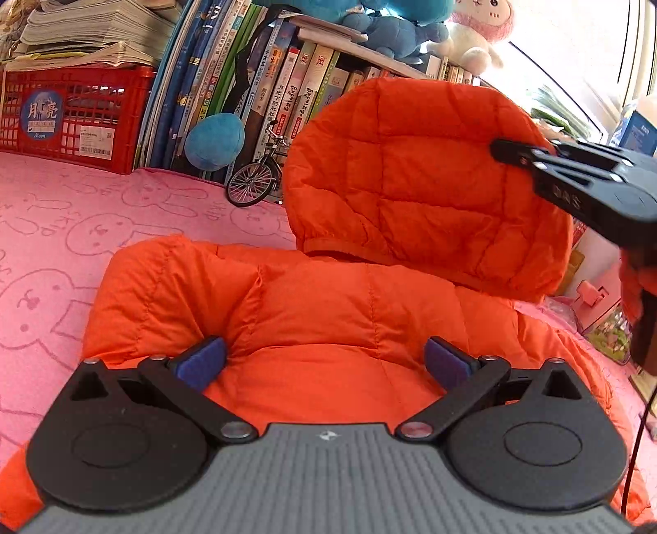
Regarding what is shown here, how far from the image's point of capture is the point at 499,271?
198 millimetres

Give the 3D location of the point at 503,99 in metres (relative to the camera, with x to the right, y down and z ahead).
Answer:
(0.131, -0.124, 0.175)

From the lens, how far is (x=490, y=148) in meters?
0.190

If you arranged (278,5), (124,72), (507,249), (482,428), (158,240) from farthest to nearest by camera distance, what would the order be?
(278,5)
(124,72)
(507,249)
(158,240)
(482,428)

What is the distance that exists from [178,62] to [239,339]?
1.156 feet

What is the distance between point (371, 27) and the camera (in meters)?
0.331

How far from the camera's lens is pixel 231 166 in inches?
14.67

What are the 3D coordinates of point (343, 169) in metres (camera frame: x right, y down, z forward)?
(0.012, -0.073, 0.221)

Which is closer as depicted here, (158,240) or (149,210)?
(158,240)

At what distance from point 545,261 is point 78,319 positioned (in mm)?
311

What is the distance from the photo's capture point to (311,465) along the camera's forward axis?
0.049 m

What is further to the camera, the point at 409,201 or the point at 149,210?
the point at 149,210

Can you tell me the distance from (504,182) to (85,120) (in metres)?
0.478

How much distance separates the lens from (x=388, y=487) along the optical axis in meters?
0.043

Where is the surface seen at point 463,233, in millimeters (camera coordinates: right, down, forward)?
(99, -23, 207)

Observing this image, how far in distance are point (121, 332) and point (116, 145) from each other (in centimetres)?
32.2

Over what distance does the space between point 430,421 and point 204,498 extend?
0.170 feet

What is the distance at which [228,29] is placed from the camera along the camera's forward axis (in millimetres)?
278

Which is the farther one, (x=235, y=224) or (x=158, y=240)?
(x=235, y=224)

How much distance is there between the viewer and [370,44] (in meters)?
0.347

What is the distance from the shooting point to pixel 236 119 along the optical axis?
1.075 ft

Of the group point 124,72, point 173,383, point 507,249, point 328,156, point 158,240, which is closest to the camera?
point 173,383

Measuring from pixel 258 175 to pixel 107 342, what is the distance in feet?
0.972
